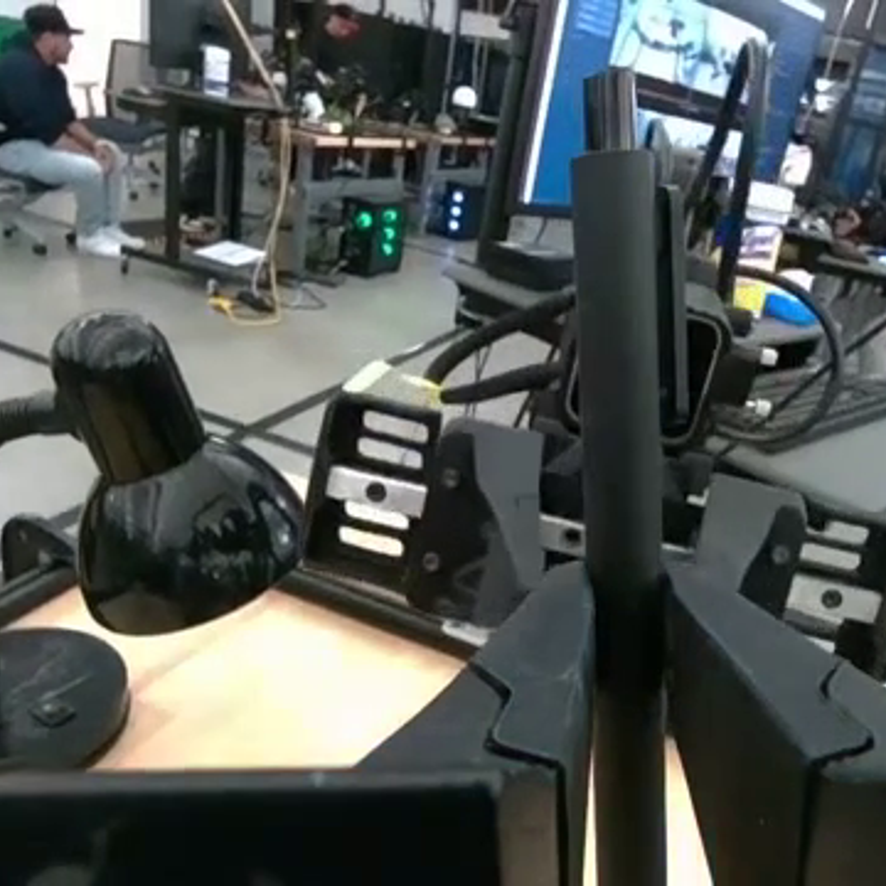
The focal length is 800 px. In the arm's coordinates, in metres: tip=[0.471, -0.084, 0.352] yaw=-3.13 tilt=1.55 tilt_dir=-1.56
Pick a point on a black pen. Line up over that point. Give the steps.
Black pen: at (614, 370)
Spot straight below the gripper: (619, 590)
Error right in the picture ≈ -0.009 m
Error up in the picture ≈ -0.001 m
Picture right, in the arm's axes = (cos(yaw), sin(yaw)) = (cos(-3.13), sin(-3.13)) = (-1.000, -0.012)
Picture up, in the arm's axes = (-sin(yaw), cos(yaw)) = (0.012, -1.000)
Move = error right × picture right + error up × picture up = -0.009 × (-1.000, -0.012) + (-0.001) × (0.012, -1.000) = (0.009, 0.001) m
Goal = tip + move = (0.471, -0.084) + (0.009, 0.001) = (0.480, -0.083) m
Distance to move = √(0.009² + 0.001²) = 0.009 m
Lined up to begin with (within 0.02 m)? 0.009 < 0.02, so yes
